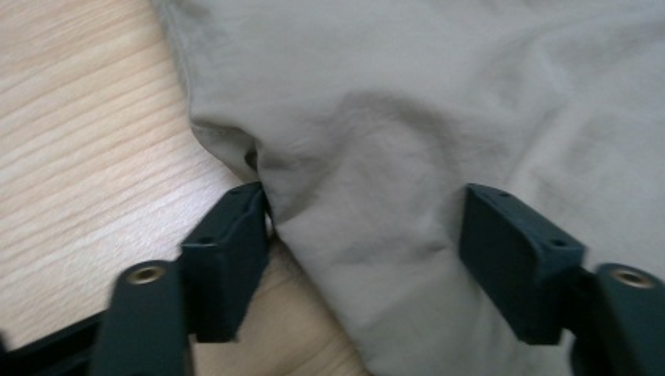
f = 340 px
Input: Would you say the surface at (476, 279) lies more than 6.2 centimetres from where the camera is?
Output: Yes.
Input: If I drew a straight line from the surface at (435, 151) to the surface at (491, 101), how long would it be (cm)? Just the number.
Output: 2.6
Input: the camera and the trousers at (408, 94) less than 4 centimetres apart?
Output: No.
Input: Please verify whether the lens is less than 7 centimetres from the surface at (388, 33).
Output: No.
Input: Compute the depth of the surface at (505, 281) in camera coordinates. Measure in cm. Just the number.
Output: 7.4
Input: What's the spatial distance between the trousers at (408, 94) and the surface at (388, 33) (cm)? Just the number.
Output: 3.1
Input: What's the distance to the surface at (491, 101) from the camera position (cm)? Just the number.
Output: 10.4
